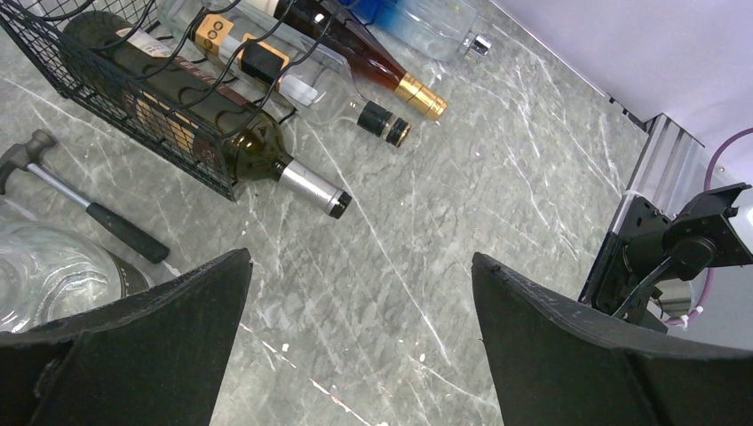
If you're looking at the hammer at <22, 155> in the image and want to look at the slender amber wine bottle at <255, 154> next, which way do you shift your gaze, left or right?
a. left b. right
b
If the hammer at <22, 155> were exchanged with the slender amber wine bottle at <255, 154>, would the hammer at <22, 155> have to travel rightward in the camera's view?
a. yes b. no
a
